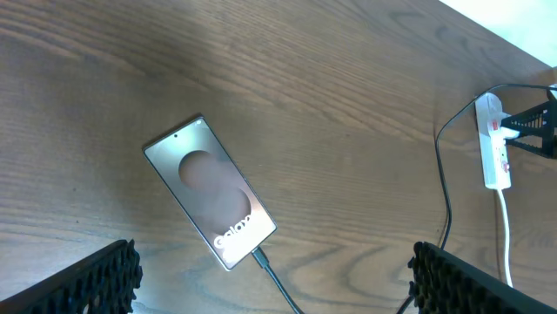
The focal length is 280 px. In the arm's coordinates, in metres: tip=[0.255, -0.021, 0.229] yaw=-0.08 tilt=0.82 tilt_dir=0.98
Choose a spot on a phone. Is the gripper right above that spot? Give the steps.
Phone: pixel (190, 160)
Where the gripper would land: (176, 233)
Error right in the picture ≈ 0.008 m
Error up in the picture ≈ 0.080 m
Picture right, in the arm's axes = (cos(yaw), sin(yaw)) = (cos(-0.08), sin(-0.08)) = (0.997, -0.080)
Picture up, in the arm's axes = (-sin(yaw), cos(yaw)) = (0.080, 0.997)
Move = error right * picture right + error up * picture up = 0.008 * (0.997, -0.080) + 0.080 * (0.080, 0.997) = (0.014, 0.079) m
Goal = tip + move = (0.255, -0.021) + (0.014, 0.079) = (0.269, 0.058) m
Length of the move = sqrt(0.014^2 + 0.079^2) = 0.080 m
Lined up (within 0.02 m)? 0.080 >= 0.02, so no
